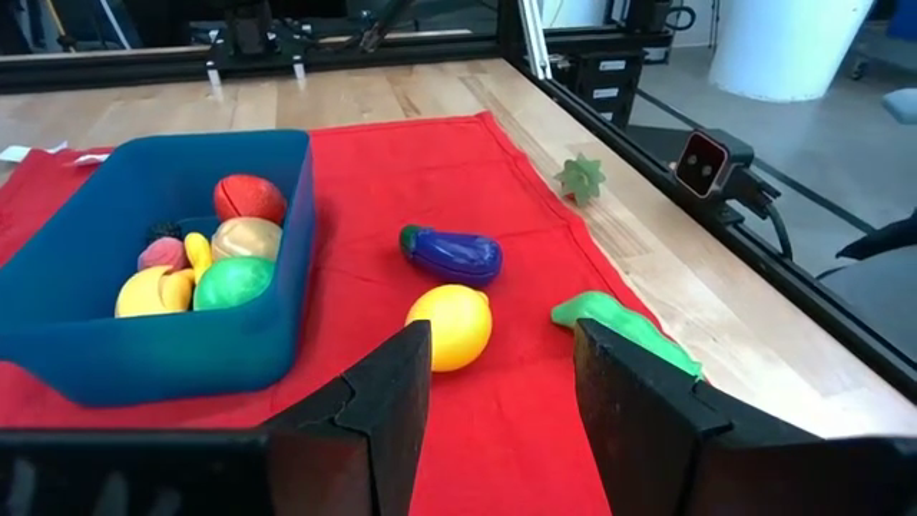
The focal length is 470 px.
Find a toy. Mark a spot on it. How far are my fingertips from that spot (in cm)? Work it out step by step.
Where the fingertips would meet: pixel (505, 344), depth: about 11.0 cm
Toy: pixel (453, 307), depth: about 23.4 cm
Forward = object depth - fingertip depth = 23.4 - 11.0 = 12.4 cm
Right of the fingertips: about -1.5 cm
Down from the fingertips: about 0.3 cm
Total distance = sqrt(forward^2 + right^2 + down^2) = sqrt(12.4^2 + (-1.5)^2 + 0.3^2) = 12.5 cm
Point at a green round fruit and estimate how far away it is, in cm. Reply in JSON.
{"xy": [237, 277], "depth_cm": 23.8}
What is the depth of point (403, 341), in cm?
9.1
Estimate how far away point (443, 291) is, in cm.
24.1
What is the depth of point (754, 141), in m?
2.465
